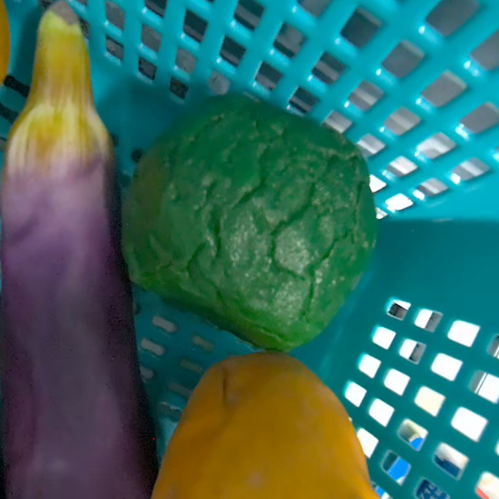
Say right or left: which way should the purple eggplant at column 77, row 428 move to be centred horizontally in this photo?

Right.

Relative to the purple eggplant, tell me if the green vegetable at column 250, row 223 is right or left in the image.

Right.

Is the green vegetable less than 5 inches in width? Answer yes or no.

Yes.

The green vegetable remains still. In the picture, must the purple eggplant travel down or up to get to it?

Up.

